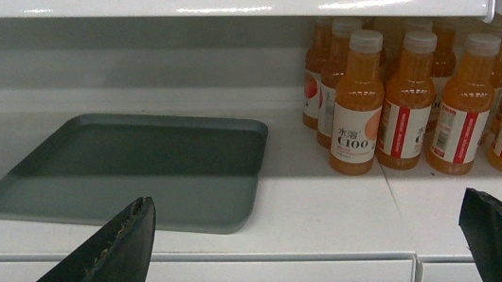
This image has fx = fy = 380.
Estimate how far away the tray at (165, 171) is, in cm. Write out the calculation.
Actual size ≈ 34.4 cm
Edge pixels: (20, 162), (257, 178)
Size in the image = sqrt((257 - 20)^2 + (178 - 162)^2) = 238 px
Depth = focal length * actual size / size in the image = 380 * 34.4 / 238 = 54.9 cm
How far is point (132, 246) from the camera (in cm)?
8.5
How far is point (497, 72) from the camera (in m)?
0.49
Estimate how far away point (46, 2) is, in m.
0.27
